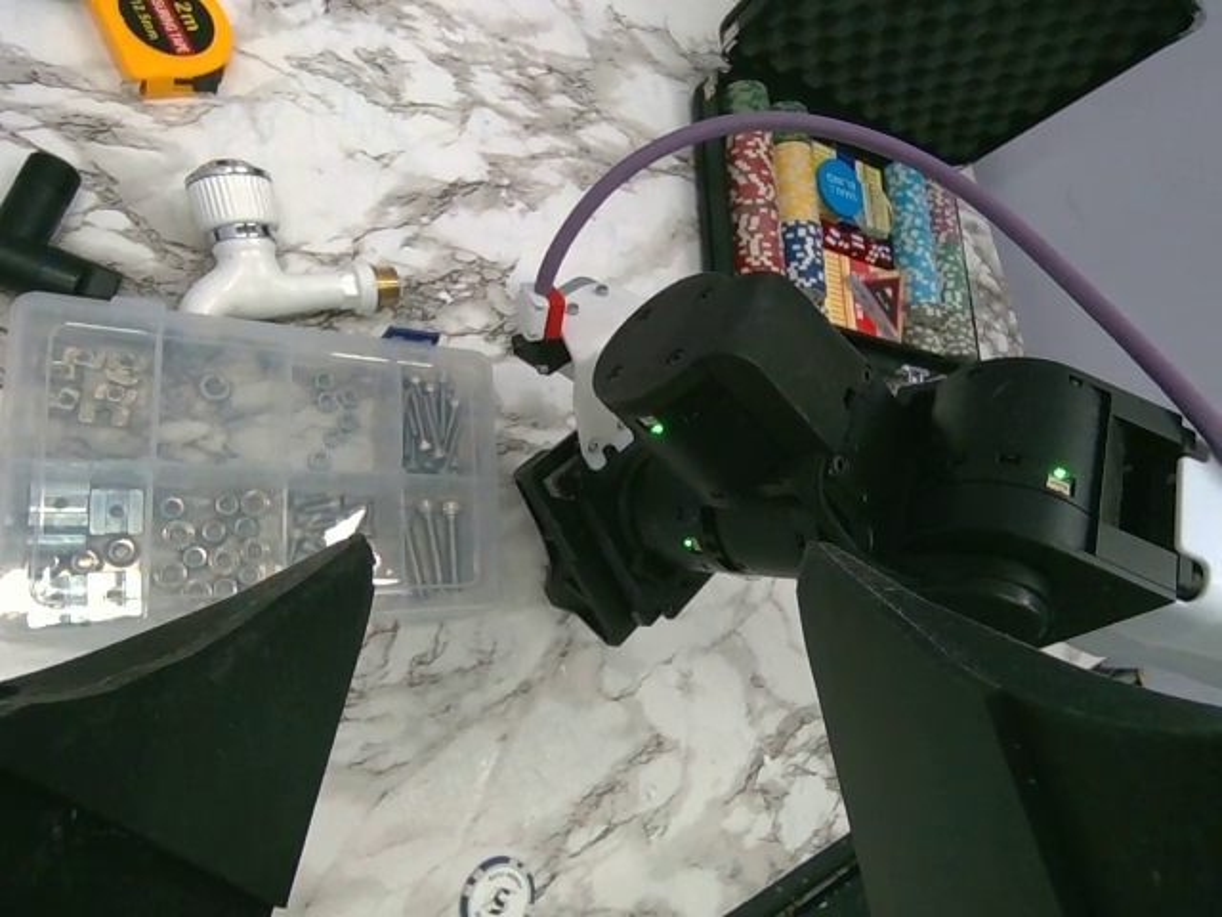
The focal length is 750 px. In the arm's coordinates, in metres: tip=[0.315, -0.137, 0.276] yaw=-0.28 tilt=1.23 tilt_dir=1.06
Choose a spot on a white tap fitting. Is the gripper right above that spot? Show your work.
White tap fitting: pixel (249, 285)
Where the gripper would land: (312, 637)
Error right in the picture ≈ -0.052 m
Error up in the picture ≈ 0.159 m
Picture right, in the arm's axes = (cos(yaw), sin(yaw)) = (cos(-0.28), sin(-0.28)) = (0.961, -0.276)
Picture up, in the arm's axes = (-sin(yaw), cos(yaw)) = (0.276, 0.961)
Move = error right × picture right + error up × picture up = -0.052 × (0.961, -0.276) + 0.159 × (0.276, 0.961) = (-0.006, 0.167) m
New position = tip + move = (0.315, -0.137) + (-0.006, 0.167) = (0.309, 0.030) m
Distance to move = √((-0.006)² + 0.167²) = 0.167 m
Lined up (within 0.02 m)? 0.167 ≥ 0.02, so no
